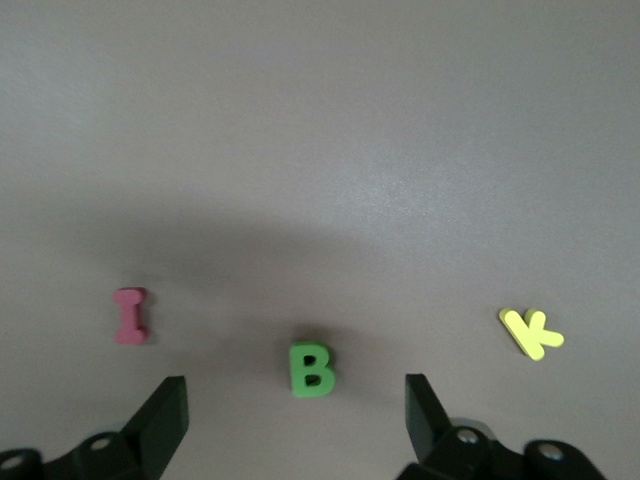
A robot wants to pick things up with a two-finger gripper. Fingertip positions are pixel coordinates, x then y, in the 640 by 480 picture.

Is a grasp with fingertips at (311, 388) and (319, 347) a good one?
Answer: No

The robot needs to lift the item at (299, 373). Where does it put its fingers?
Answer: [[273, 370], [351, 362]]

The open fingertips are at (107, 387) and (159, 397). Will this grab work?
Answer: No

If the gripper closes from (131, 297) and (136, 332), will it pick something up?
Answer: No

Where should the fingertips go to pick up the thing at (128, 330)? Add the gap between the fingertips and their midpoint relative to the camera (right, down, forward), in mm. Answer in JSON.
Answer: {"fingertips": [[128, 274], [139, 354]], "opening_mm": 48, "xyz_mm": [-110, 43, 225]}

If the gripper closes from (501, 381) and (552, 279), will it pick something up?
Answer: Yes

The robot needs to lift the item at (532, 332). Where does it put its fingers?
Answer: [[496, 348], [557, 305]]

